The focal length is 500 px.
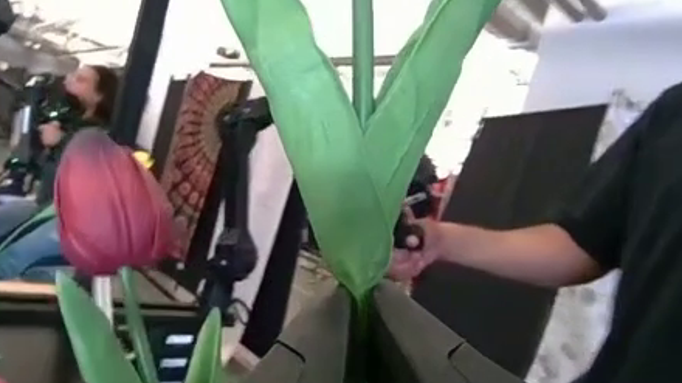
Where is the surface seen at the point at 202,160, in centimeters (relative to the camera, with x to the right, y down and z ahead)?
(-102.0, -22.5, 364.7)

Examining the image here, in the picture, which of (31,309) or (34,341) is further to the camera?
(31,309)

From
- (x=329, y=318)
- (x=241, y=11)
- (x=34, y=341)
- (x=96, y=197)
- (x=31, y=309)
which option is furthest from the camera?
(x=31, y=309)

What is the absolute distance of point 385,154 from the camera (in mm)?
102

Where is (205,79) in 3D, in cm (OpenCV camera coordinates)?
(-100.4, -82.0, 369.6)

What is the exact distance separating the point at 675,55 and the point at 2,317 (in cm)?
329.9

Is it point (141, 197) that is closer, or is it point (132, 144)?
point (141, 197)

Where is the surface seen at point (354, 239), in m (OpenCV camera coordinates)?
(0.002, 0.010, 0.099)

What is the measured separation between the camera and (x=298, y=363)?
0.216 ft

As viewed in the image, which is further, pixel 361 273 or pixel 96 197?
pixel 96 197

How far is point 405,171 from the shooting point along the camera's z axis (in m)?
0.103

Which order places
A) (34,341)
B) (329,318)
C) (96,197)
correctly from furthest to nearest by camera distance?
(34,341), (96,197), (329,318)

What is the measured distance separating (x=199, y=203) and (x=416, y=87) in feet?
11.935

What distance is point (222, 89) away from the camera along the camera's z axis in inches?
144.92

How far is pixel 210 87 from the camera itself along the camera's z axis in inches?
145.28

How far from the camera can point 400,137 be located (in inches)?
4.07

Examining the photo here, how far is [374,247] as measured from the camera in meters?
0.099

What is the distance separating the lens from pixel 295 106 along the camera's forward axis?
0.100 metres

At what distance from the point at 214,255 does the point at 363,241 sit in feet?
2.814

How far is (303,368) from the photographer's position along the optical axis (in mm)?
65

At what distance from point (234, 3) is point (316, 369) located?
0.242 feet

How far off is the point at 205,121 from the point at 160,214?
368.4cm
